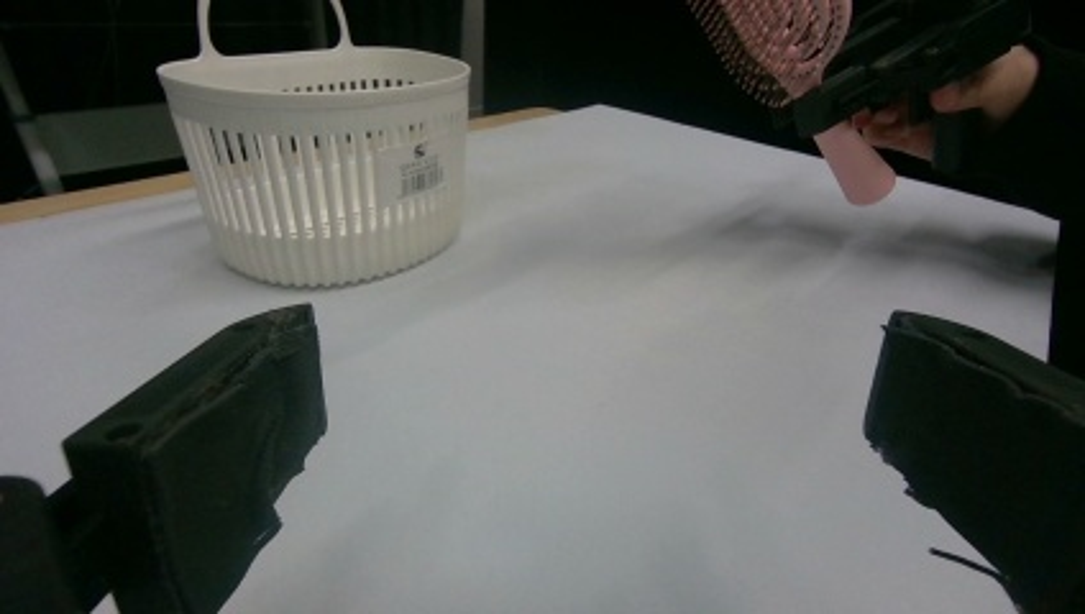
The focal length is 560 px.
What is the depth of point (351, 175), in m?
0.27
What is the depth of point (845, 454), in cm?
22.0
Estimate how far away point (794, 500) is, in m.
0.20
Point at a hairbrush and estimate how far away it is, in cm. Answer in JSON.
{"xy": [774, 37], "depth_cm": 28.5}
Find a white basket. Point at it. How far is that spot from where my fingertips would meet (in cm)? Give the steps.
Where the fingertips would meet: at (589, 344), depth ≈ 11.4 cm
White basket: at (321, 134), depth ≈ 25.0 cm
Ahead = object depth − fingertip depth = 25.0 − 11.4 = 13.6 cm
Right of the fingertips ≈ -10.9 cm
Down from the fingertips ≈ -8.6 cm
Straight-line distance = √(ahead² + right² + down²) = √(13.6² + (-10.9)² + (-8.6)²) = 19.4 cm
